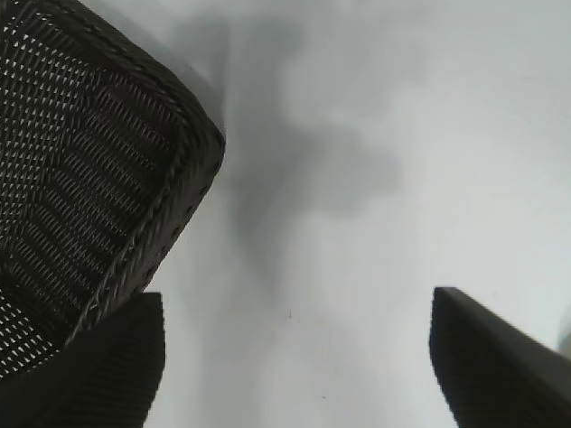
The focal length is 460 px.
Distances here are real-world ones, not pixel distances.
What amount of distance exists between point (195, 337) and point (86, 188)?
0.521 ft

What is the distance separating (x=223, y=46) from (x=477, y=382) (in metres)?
0.330

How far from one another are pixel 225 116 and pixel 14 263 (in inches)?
8.85

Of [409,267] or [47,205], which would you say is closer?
[409,267]

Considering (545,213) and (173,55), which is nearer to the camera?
(545,213)

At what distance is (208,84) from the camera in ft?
1.213

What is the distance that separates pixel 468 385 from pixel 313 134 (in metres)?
0.258

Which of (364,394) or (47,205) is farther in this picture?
(47,205)

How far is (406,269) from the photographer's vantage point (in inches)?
12.44

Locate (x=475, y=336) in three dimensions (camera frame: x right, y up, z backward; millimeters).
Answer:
(39, -25, -97)

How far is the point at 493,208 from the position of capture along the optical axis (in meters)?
0.299

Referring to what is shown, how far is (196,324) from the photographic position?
36.5 cm

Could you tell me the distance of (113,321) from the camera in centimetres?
10.1

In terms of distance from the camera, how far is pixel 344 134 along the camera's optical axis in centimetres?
33.3

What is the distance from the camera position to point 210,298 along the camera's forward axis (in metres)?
0.362

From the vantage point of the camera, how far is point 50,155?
1.304ft

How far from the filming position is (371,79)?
32.8 cm

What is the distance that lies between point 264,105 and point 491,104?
160 mm

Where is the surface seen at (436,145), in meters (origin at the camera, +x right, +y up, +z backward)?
(0.102, 0.046, -0.312)

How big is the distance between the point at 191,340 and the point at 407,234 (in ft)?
0.605

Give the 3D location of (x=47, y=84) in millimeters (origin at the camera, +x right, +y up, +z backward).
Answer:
(-191, 104, -375)
